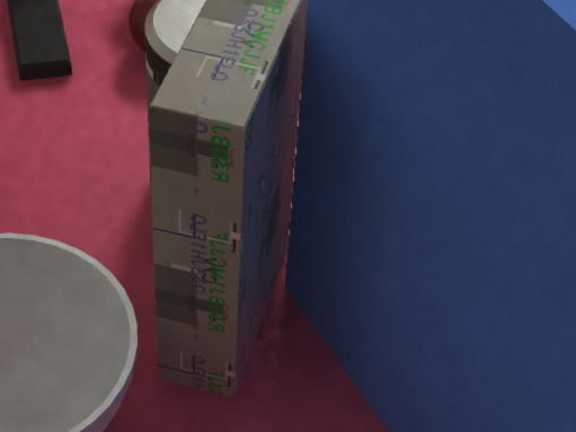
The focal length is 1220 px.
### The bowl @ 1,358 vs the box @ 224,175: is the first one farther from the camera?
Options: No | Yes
Yes

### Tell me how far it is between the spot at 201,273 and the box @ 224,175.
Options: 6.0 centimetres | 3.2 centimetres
6.0 centimetres

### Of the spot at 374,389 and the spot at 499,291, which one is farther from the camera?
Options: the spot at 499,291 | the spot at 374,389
the spot at 374,389

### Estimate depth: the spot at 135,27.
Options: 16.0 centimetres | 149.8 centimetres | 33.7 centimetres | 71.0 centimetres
71.0 centimetres

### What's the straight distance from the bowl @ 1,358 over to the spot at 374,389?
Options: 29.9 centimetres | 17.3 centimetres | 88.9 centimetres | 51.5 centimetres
17.3 centimetres

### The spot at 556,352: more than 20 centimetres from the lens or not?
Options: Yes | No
Yes

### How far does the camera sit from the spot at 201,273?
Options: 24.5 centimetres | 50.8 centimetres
50.8 centimetres

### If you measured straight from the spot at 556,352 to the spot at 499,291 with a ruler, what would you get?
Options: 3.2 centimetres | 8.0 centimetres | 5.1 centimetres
3.2 centimetres

